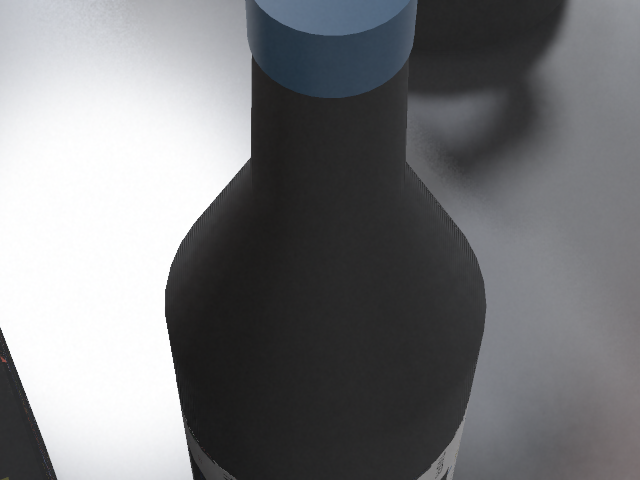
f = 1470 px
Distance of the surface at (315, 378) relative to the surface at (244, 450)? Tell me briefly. Estimated: 3.6 cm.
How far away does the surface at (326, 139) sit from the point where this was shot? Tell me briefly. The surface at (326, 139) sits about 26.7 cm away.
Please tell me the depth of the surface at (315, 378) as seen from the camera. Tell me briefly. 31.7 cm, roughly.
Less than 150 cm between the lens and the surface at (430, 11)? yes
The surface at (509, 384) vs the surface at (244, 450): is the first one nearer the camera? no
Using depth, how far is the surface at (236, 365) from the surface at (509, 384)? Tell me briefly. I'd say 23.8 cm.
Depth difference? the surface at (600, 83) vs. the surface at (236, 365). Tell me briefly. Around 29.2 cm deeper.
